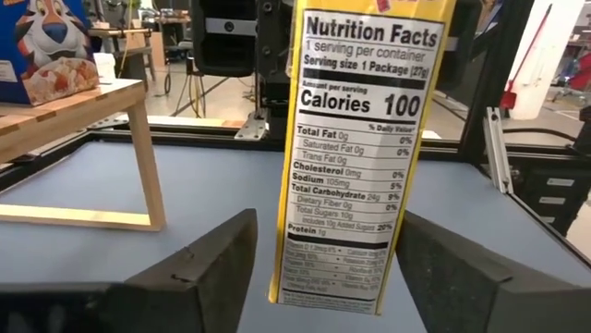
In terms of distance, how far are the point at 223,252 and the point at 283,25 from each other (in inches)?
5.66

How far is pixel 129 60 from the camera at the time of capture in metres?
3.796

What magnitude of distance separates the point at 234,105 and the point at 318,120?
3328 mm

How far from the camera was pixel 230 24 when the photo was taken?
0.620 ft

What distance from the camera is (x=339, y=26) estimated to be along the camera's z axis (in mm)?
67

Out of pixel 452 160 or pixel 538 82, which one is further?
pixel 538 82

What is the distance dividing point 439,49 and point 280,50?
0.122 m

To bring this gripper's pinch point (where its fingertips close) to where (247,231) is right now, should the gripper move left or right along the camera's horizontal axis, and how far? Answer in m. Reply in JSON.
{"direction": "left", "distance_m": 0.025}

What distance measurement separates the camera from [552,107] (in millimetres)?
3826

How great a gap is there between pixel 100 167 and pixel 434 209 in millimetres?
521

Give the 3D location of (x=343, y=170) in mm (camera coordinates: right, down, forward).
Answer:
(12, 0, 76)

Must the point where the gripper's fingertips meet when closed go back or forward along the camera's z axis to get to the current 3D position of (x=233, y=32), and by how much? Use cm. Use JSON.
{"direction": "forward", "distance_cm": 8.2}

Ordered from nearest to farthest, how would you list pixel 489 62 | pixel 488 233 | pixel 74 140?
pixel 488 233
pixel 489 62
pixel 74 140

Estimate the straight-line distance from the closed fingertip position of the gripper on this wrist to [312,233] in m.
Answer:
0.028

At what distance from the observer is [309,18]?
6.7cm

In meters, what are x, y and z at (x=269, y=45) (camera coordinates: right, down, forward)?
(-0.017, -0.073, 0.177)

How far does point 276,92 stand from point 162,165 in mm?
230

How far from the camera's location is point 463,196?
1.462ft

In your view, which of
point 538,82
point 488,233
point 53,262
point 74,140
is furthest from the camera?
point 538,82

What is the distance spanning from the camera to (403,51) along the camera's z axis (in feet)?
0.221

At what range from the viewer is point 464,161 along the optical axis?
559mm

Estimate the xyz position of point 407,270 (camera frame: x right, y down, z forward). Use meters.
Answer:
(0.034, 0.031, 0.093)

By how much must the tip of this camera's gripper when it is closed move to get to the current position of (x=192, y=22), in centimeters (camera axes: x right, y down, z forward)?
(-7.8, -11.3, 8.0)

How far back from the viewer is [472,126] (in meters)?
0.534

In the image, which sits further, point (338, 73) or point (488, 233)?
point (488, 233)

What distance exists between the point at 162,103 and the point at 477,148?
3614 mm
